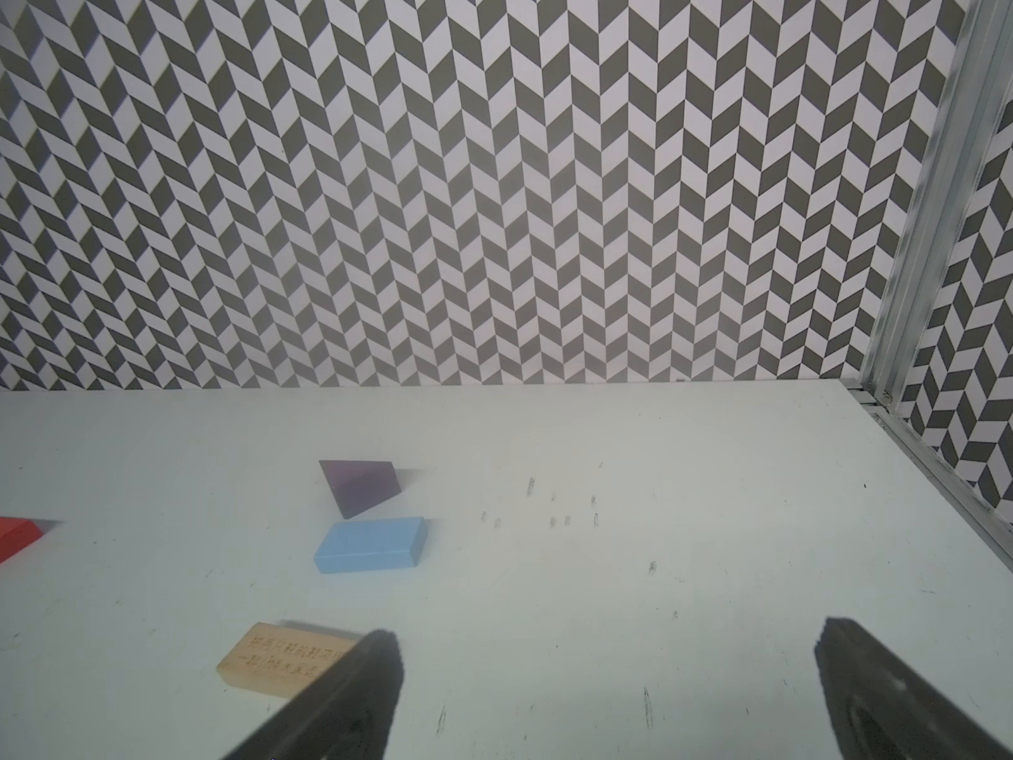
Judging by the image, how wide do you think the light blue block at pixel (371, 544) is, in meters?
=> Looks like 0.029 meters.
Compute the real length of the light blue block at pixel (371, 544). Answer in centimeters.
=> I make the light blue block at pixel (371, 544) about 6.6 centimeters.
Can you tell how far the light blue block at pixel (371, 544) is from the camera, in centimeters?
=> Around 27.1 centimeters.
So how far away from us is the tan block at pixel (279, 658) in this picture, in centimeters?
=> I'd say 22.0 centimeters.
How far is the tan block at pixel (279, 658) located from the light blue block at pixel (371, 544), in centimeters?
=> Close to 6.8 centimeters.
